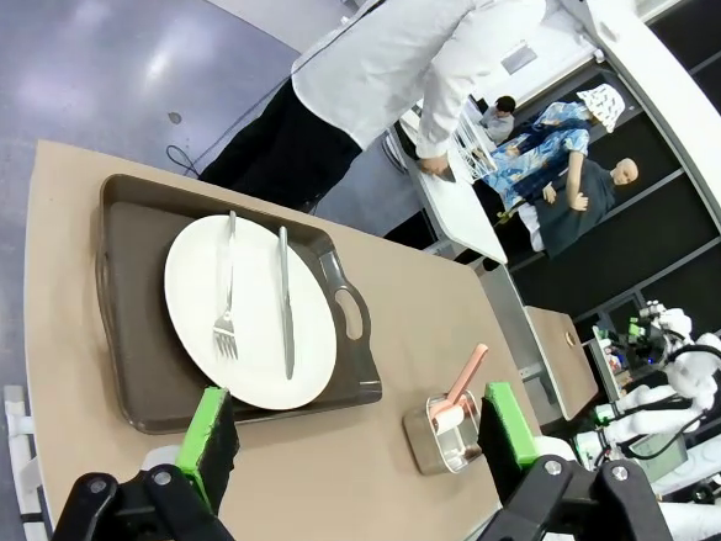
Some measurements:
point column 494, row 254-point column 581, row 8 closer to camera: point column 494, row 254
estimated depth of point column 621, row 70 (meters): 3.8
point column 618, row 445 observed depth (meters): 1.8
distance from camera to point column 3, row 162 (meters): 1.0
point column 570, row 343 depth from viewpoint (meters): 2.5
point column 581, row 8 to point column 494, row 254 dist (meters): 3.6
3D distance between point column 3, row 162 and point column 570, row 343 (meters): 2.8
